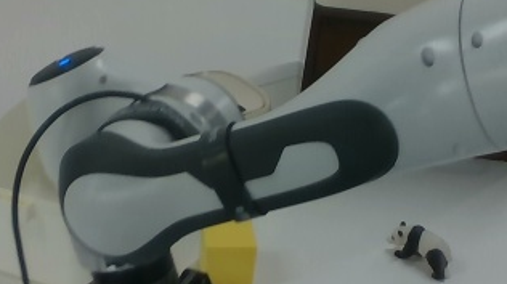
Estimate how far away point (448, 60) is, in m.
0.60
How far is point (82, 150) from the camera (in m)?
0.69
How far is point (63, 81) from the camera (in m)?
0.76
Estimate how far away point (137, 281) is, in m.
0.84
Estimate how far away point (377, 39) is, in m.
0.64
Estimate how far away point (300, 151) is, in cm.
62.2
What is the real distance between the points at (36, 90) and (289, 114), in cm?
24.4
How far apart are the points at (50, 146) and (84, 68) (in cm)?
7.2
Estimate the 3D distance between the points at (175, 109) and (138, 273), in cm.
17.6
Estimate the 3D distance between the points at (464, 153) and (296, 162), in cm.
11.0
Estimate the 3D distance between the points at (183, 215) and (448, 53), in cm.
20.6
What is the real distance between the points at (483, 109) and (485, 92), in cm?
1.2
